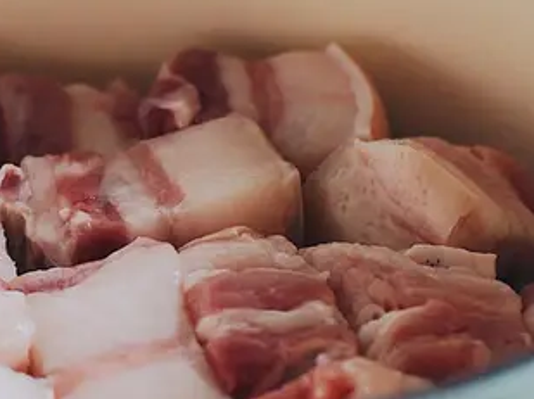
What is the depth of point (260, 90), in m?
0.805
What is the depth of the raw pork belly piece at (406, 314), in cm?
72.6
